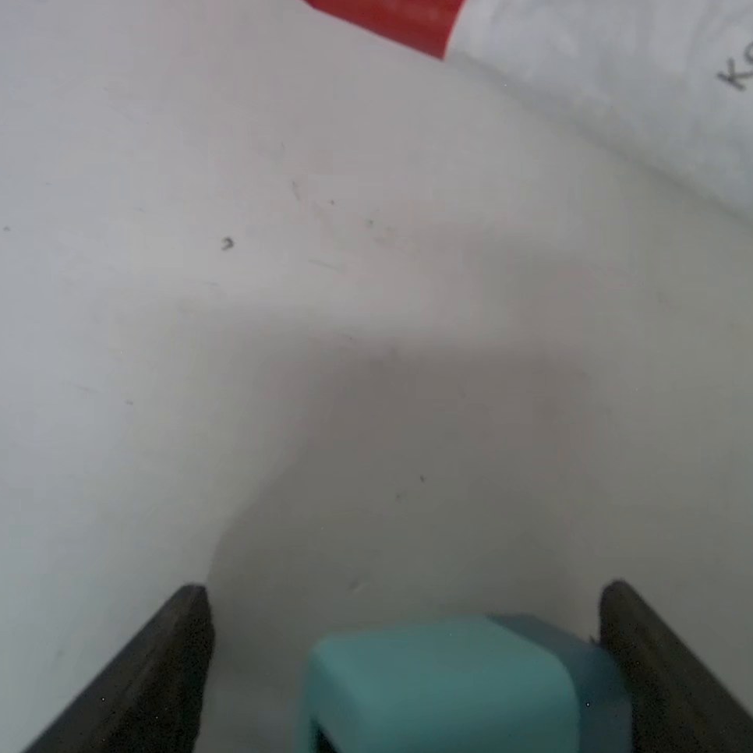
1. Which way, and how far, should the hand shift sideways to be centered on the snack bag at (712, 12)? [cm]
right by 5.3 centimeters
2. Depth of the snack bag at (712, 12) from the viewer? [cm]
8.7 centimeters
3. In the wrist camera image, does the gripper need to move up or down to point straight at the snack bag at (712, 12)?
up
